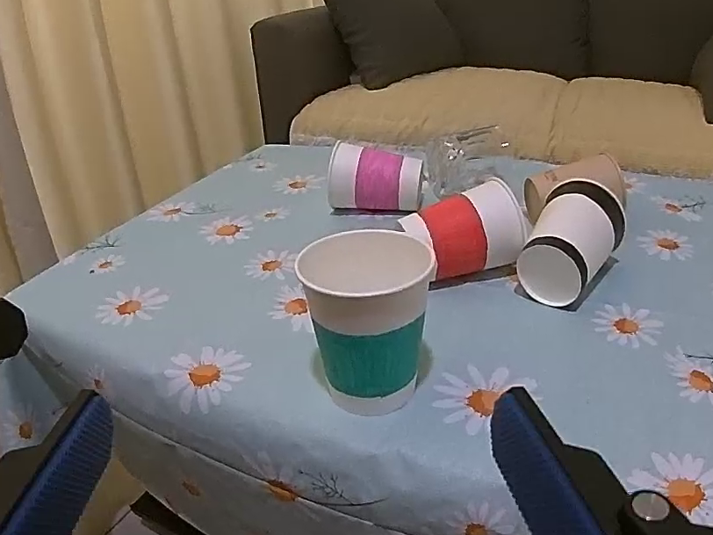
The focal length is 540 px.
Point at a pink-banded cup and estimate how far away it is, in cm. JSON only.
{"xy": [376, 185], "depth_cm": 53.2}
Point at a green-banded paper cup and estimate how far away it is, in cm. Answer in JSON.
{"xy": [370, 327], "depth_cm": 26.8}
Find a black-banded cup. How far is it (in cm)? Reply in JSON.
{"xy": [572, 238], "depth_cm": 35.0}
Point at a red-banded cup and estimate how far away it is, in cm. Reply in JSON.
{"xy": [467, 230], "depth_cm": 39.2}
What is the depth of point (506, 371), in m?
0.320
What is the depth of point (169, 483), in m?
0.446
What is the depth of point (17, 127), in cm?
85.6
